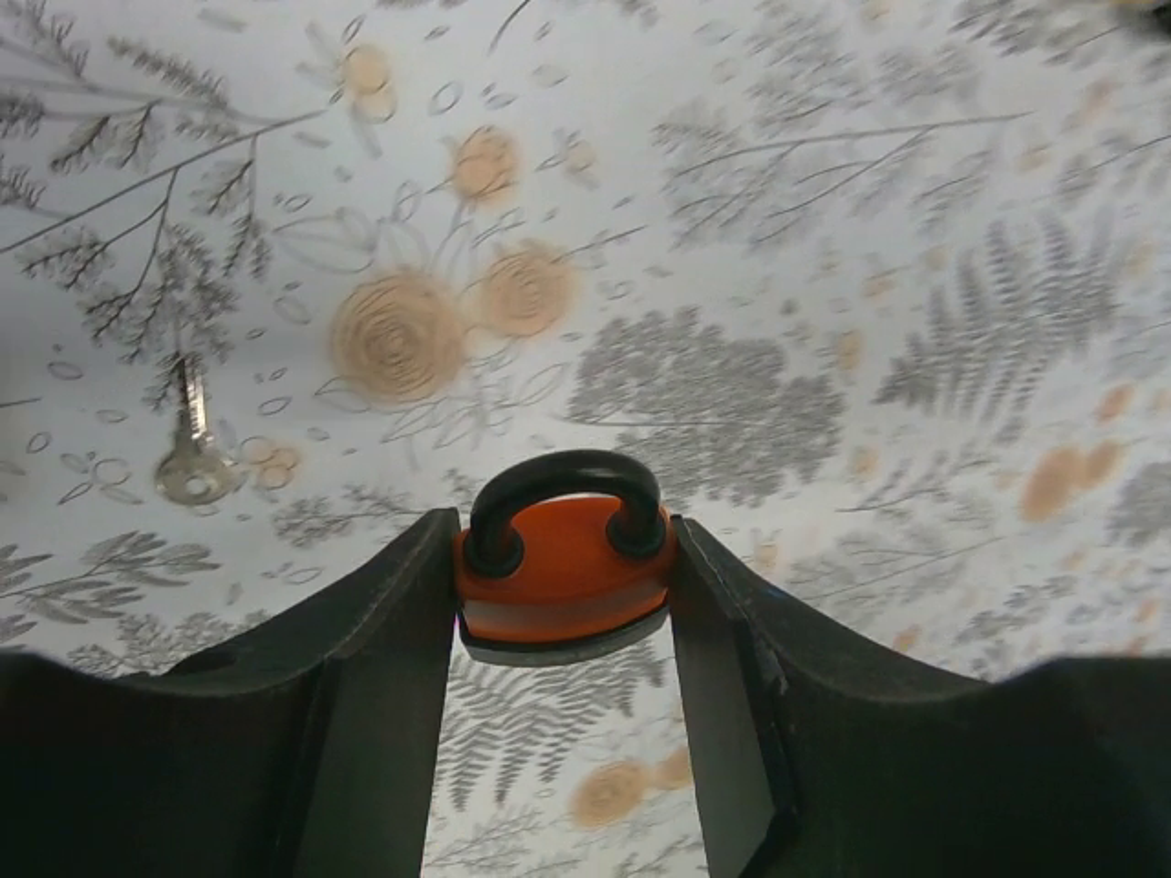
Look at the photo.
Edge to edge, the orange padlock spans 3.9cm.
Taking depth into account, the silver key @ (196, 474) and the orange padlock @ (562, 571) are 13.0cm apart.
Looking at the silver key and the orange padlock, the camera sits closer to the orange padlock.
